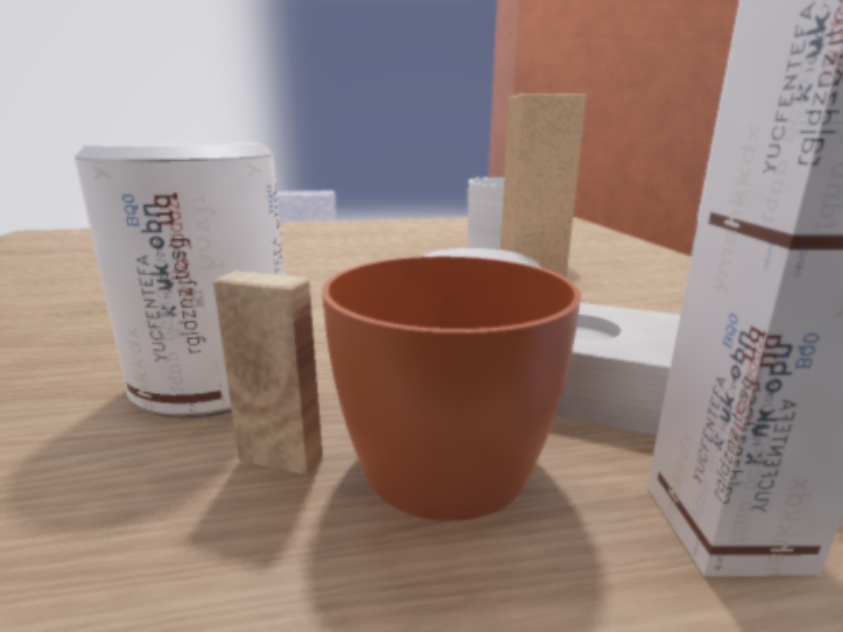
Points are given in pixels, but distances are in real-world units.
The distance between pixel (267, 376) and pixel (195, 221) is 0.066 m.
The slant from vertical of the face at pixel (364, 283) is 1 deg.
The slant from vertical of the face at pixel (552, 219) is 0 deg.
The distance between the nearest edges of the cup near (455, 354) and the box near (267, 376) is 0.005 m.
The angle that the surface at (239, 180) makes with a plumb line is 0 deg.
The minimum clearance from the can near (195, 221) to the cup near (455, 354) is 0.049 m.
